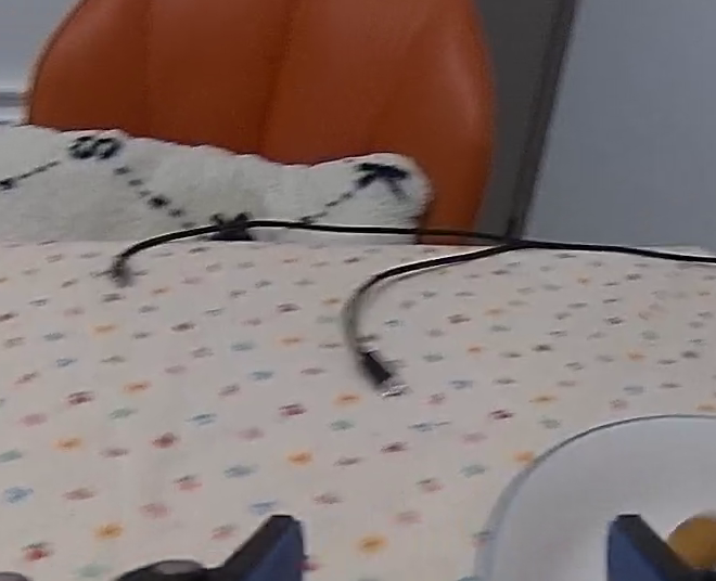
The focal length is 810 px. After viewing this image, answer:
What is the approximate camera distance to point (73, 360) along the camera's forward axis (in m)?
0.34

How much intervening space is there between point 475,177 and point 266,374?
42.5cm

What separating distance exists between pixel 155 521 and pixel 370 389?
0.12m

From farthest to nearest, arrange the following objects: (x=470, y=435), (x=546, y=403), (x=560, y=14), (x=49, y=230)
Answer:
(x=560, y=14) > (x=49, y=230) > (x=546, y=403) > (x=470, y=435)

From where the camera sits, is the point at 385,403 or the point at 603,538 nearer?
the point at 603,538

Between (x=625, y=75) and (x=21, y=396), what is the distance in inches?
55.46

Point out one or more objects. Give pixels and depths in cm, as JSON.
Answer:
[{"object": "orange chair", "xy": [273, 73], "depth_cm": 81.7}]

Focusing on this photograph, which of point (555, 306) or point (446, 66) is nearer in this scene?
point (555, 306)

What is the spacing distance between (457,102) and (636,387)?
0.42m

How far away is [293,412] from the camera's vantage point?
32.4cm

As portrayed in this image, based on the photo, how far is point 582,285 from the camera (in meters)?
0.47

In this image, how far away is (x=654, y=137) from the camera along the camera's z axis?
1.38m

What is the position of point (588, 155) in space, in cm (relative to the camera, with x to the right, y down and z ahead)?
(46.7, -28.2, 159.8)

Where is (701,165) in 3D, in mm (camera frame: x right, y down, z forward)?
(564, -216, 1249)

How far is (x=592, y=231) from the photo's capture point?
158.8 cm

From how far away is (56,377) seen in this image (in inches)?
12.72

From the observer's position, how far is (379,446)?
1.017 feet

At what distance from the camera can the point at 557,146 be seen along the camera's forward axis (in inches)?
68.31
